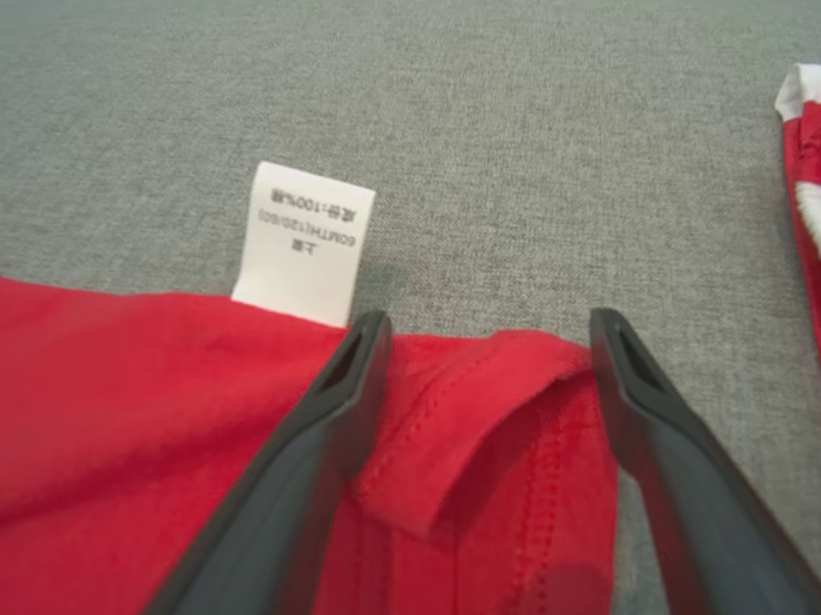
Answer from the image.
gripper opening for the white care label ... 2.5 centimeters
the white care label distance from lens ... 10.2 centimeters
